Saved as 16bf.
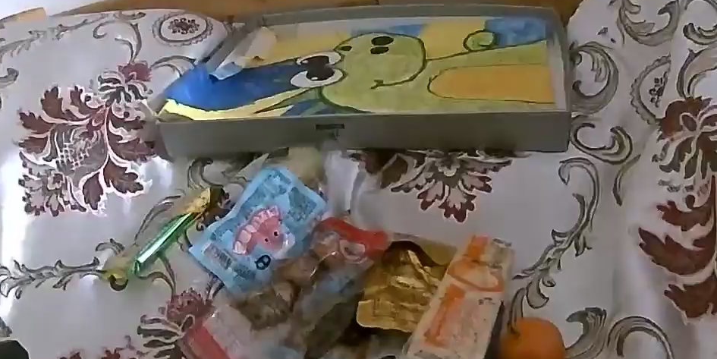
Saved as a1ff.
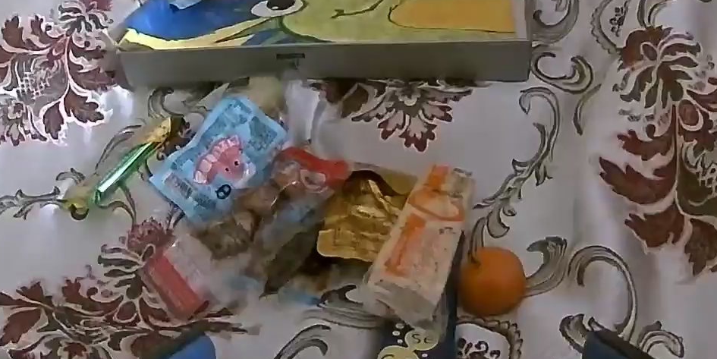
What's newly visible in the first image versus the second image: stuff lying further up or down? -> up
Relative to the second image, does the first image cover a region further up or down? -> up
